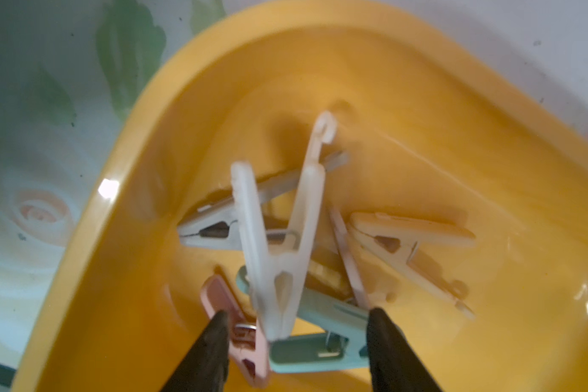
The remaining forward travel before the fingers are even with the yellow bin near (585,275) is 4.6 cm.
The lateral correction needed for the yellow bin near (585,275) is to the right.
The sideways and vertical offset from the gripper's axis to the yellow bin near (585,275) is 14.8 cm to the right and 2.9 cm down.
